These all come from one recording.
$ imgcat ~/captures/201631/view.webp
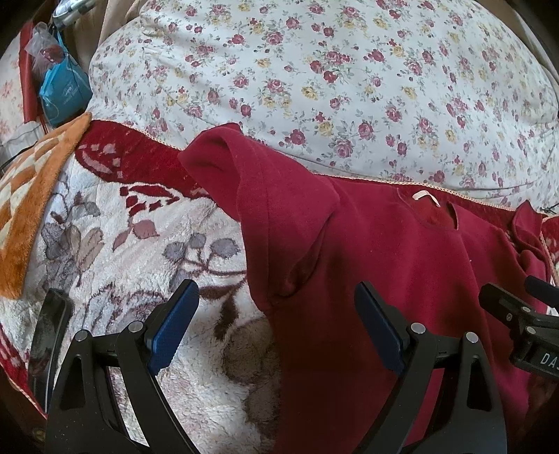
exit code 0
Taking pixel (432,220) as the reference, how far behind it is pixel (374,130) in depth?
6.8 cm
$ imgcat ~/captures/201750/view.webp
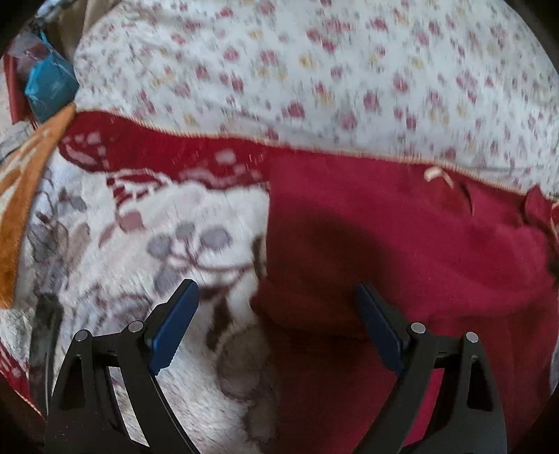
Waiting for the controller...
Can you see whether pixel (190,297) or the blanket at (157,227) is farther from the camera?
The blanket at (157,227)
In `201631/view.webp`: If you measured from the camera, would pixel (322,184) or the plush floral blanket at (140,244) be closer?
Pixel (322,184)
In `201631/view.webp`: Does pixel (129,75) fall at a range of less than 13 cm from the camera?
No
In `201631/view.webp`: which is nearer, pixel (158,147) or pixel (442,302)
Pixel (442,302)
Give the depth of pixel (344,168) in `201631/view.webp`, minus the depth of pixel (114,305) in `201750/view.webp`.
20.3 cm
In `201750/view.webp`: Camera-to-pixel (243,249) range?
16.1 cm
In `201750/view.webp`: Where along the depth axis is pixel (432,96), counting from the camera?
21.2 cm
